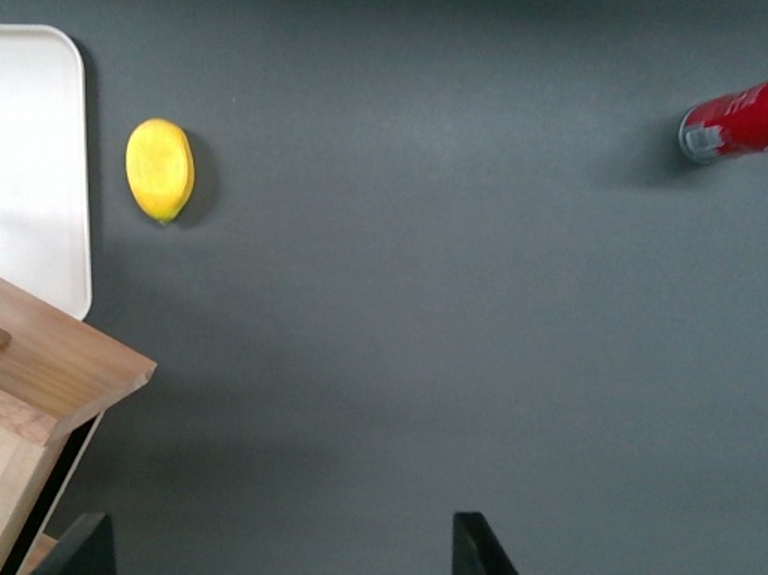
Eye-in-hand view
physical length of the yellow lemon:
86 millimeters
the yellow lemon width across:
57 millimeters
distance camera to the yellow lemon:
484 millimeters
